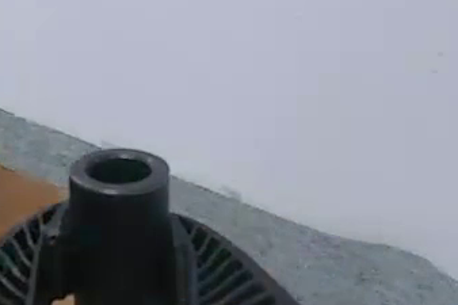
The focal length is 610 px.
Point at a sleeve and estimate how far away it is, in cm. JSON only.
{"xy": [119, 250], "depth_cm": 11.1}
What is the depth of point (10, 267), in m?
0.101
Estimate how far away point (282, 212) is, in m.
0.415
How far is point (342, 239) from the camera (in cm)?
39.9
